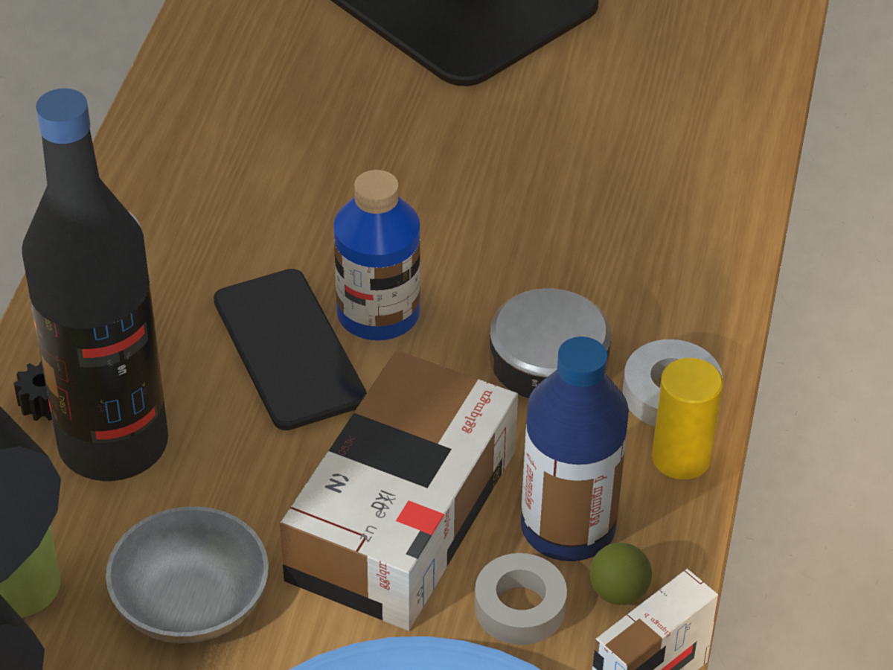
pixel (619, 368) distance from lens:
1.55 m
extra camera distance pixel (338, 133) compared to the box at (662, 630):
0.41 m
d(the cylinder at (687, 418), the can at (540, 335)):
0.14 m
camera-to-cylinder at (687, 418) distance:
1.44 m
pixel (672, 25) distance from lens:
1.82 m
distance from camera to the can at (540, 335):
1.53 m
